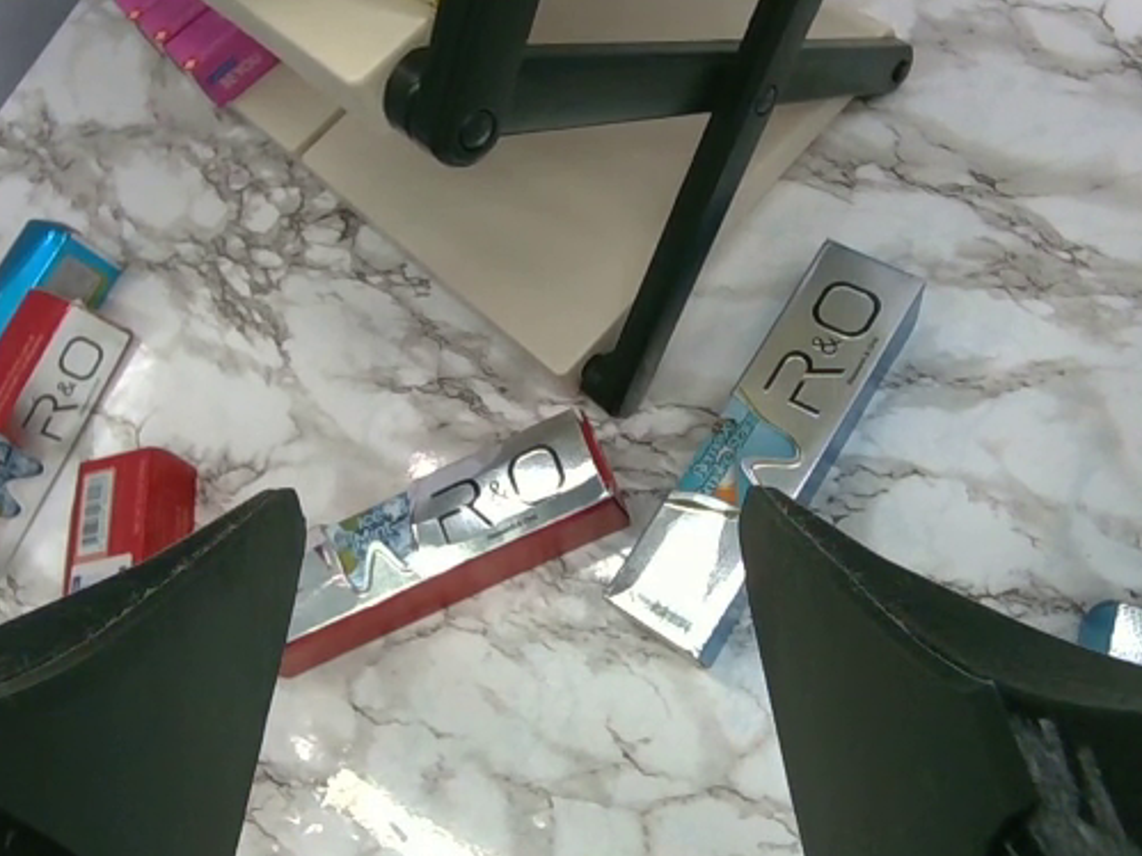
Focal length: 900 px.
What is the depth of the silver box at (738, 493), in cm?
38.2
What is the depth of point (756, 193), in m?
0.46
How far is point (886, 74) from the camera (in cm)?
44.4
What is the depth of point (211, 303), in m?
0.54
